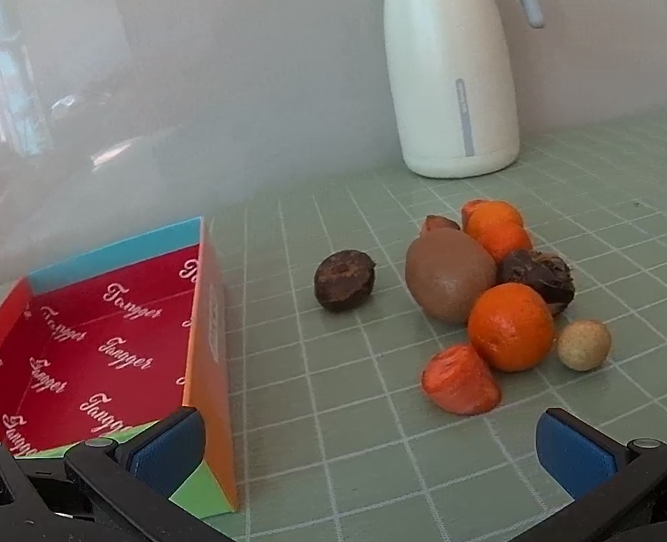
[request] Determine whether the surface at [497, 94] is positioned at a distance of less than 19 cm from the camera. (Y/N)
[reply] N
